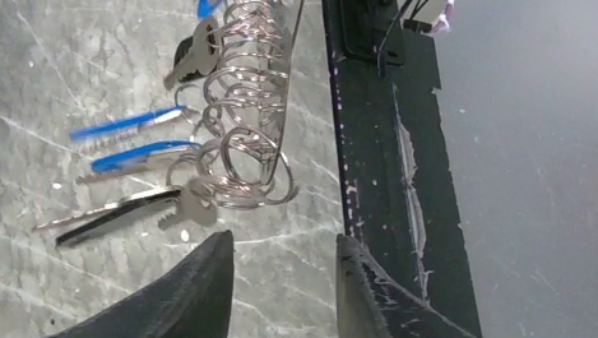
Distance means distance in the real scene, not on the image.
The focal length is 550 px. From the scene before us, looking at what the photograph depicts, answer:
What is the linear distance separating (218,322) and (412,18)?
20.45 inches

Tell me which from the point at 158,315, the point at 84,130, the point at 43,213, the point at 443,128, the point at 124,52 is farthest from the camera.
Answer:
the point at 443,128

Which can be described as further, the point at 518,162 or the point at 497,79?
the point at 497,79

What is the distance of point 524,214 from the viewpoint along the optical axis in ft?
1.801

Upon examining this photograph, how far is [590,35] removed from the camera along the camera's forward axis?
0.733 meters

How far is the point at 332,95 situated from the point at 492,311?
0.245 meters

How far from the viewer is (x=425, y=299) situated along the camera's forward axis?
46.1 centimetres

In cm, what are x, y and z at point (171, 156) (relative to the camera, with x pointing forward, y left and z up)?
(42.8, 9.8, 1.0)

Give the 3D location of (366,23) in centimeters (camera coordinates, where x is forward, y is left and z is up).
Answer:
(55.5, -6.8, 14.6)

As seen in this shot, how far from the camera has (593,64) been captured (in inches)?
27.84

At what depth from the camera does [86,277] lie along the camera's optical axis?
1.213 feet

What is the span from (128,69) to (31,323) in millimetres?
205

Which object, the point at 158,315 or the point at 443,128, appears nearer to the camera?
the point at 158,315

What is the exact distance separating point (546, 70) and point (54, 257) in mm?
575

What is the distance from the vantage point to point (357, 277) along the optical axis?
0.107 meters

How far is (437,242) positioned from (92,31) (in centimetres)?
34.3

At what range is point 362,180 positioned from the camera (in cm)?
49.0

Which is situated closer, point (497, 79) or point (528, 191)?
point (528, 191)

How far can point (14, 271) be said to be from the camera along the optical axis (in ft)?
1.163

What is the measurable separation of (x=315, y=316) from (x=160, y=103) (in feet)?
0.682

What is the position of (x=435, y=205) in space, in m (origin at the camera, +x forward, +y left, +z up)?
(0.506, -0.126, -0.034)

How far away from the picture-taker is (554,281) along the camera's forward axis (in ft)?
1.736

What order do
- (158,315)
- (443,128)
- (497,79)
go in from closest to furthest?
(158,315) → (443,128) → (497,79)
